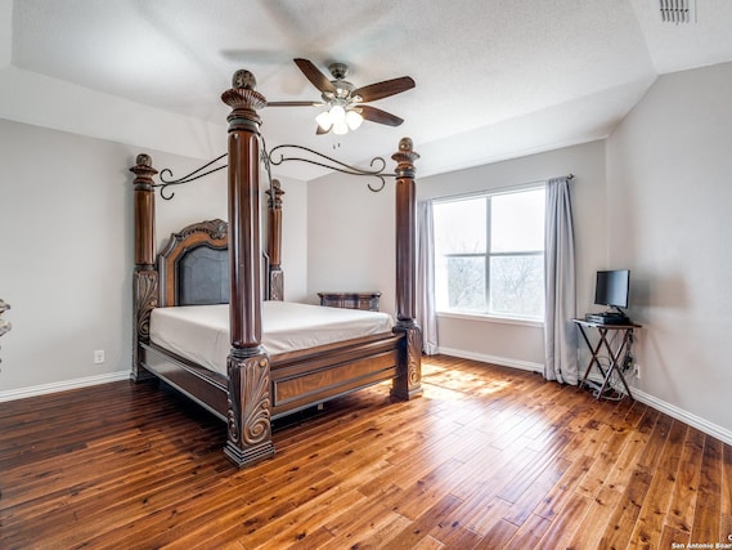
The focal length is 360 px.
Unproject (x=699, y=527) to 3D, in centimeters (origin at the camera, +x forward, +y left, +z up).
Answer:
(164, -152, -115)

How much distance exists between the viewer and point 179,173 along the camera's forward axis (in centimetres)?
434

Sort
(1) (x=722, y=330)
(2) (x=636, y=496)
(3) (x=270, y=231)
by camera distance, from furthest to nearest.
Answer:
(3) (x=270, y=231) > (1) (x=722, y=330) > (2) (x=636, y=496)

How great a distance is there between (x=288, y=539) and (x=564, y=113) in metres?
3.98

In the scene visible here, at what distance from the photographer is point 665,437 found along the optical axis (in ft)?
8.26

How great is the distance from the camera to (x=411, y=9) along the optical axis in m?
2.26

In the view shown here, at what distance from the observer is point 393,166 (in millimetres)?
5277

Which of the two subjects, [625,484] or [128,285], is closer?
[625,484]

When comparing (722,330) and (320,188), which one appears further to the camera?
(320,188)

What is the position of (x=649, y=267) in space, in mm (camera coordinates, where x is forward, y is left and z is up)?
(3124, -2460, 67)

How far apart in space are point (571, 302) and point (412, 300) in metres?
1.79

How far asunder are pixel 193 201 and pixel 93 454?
9.69ft

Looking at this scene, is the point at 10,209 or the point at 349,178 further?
the point at 349,178

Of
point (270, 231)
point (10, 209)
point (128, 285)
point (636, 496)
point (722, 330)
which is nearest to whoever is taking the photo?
point (636, 496)

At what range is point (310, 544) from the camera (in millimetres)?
1568

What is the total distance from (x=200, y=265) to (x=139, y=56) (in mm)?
2207

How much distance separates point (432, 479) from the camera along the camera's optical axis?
205 cm

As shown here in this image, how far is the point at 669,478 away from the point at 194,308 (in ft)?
13.3

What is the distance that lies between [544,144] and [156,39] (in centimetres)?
370

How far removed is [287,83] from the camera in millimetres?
3147

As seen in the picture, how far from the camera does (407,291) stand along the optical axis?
3.35 m

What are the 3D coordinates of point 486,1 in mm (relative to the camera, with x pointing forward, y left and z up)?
(2180, -730, 1646)

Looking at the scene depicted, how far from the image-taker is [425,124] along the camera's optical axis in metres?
3.93
